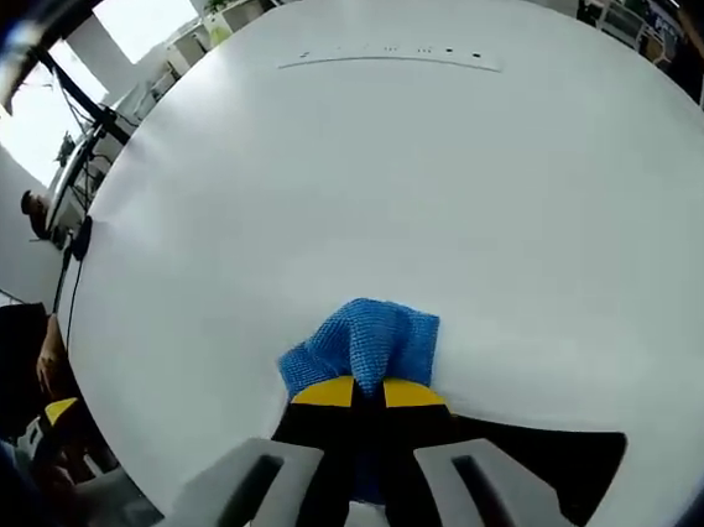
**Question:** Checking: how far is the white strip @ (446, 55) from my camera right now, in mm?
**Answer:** about 229 mm

